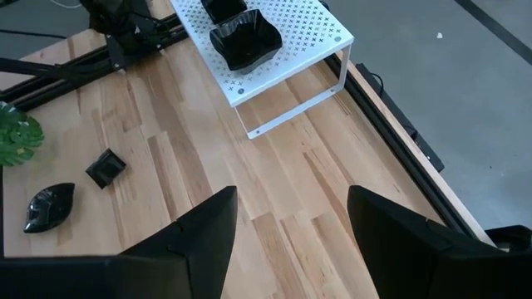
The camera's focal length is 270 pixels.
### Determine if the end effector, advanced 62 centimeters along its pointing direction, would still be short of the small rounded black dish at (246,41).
no

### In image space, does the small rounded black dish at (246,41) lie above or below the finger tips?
above

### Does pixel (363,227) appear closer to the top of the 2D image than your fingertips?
no

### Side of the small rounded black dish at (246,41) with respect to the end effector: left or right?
left

